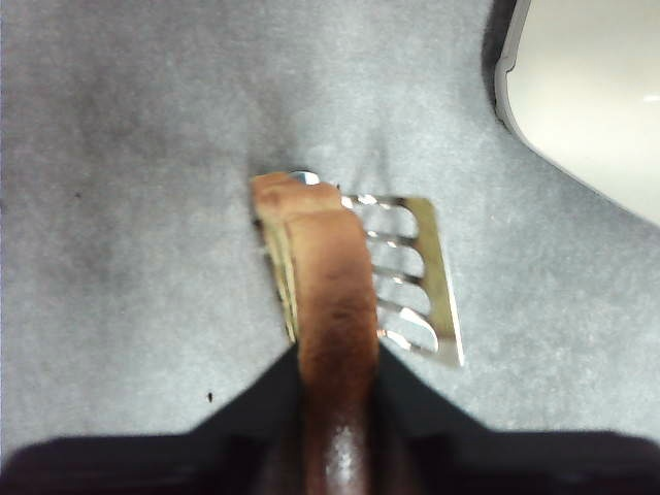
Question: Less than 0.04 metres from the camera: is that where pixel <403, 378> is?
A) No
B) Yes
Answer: A)

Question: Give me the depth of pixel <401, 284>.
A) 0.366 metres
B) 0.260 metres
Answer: B)

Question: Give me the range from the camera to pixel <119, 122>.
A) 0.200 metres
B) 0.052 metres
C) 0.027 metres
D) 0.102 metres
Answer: A)

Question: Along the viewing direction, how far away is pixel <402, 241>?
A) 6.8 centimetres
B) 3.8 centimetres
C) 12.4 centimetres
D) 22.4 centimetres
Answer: D)

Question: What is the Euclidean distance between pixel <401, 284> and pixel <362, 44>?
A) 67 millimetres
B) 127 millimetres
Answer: B)

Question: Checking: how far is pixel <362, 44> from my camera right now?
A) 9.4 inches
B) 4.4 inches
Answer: A)

